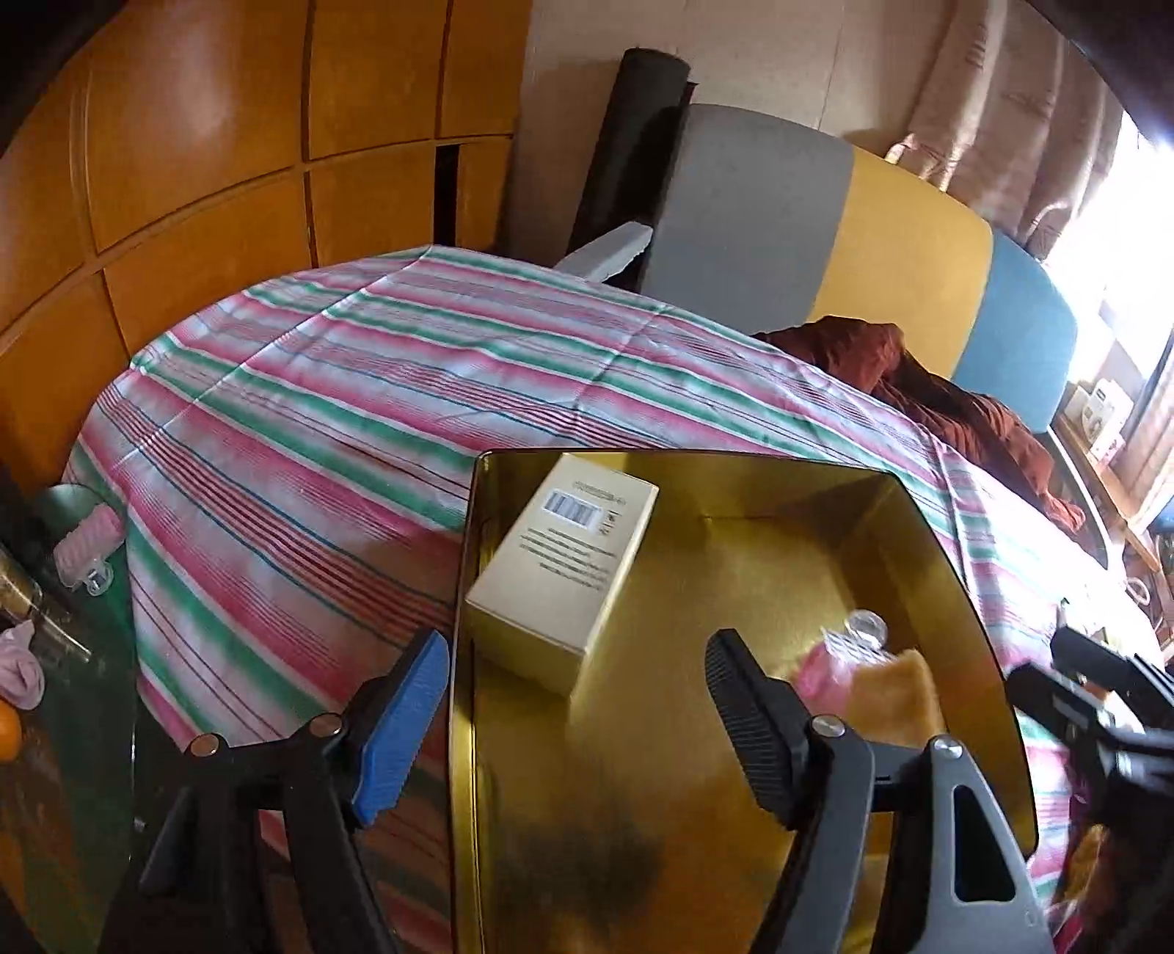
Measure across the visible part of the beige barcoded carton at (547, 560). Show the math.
True span: about 5.2 cm
Endpoints: (503, 538), (617, 595)
Span in the image = sqrt((617 - 503)^2 + (595 - 538)^2) = 127 px
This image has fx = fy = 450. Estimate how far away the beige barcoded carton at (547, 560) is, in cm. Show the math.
Depth = focal length * true span / span in the image = 450 * 5.2 / 127 = 18.4 cm
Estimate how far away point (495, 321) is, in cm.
42.0
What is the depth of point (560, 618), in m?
0.166
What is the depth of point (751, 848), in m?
0.151
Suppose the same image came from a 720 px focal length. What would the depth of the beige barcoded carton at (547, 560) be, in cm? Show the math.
Depth = focal length * true span / span in the image = 720 * 5.2 / 127 = 29.5 cm
